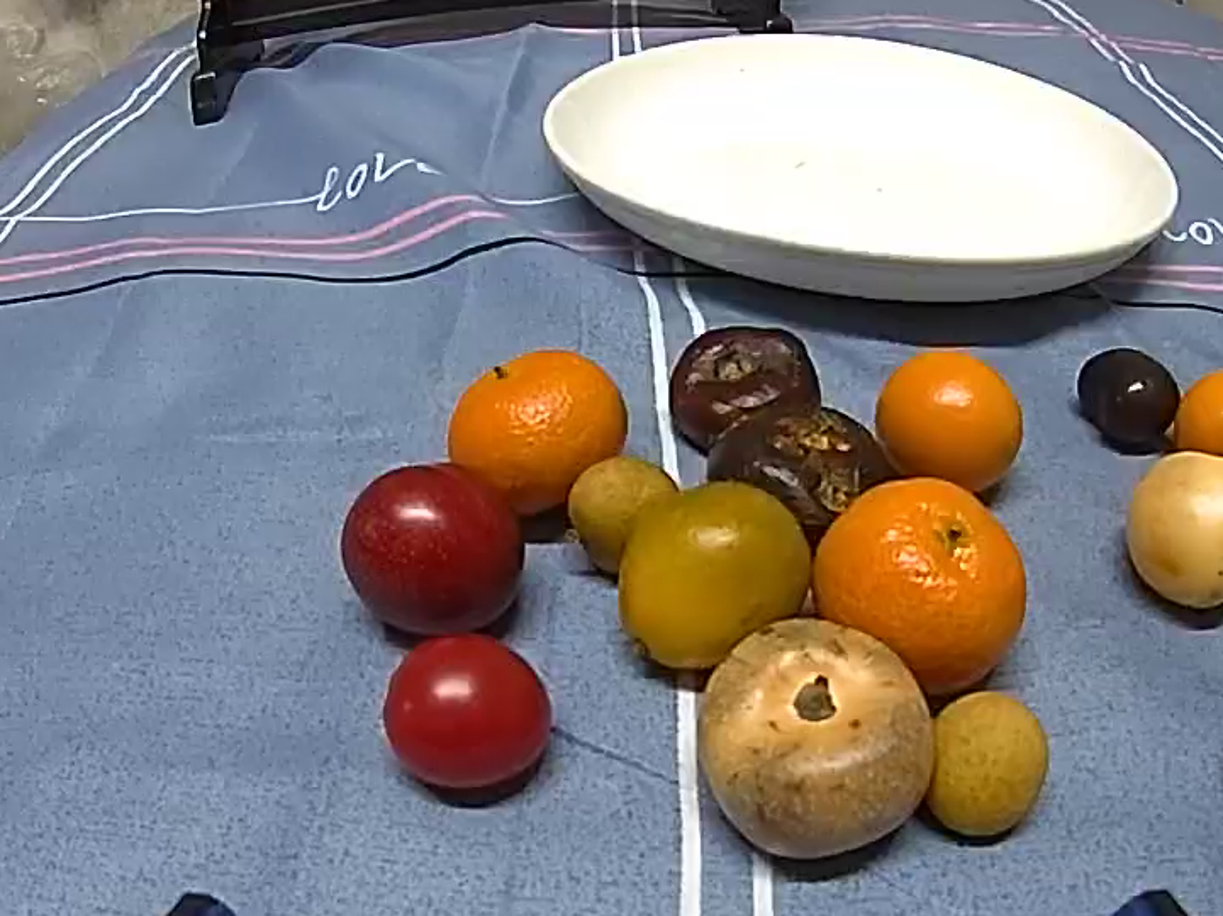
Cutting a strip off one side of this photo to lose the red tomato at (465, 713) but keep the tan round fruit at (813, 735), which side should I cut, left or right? Left.
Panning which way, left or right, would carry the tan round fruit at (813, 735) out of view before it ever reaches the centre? Left.
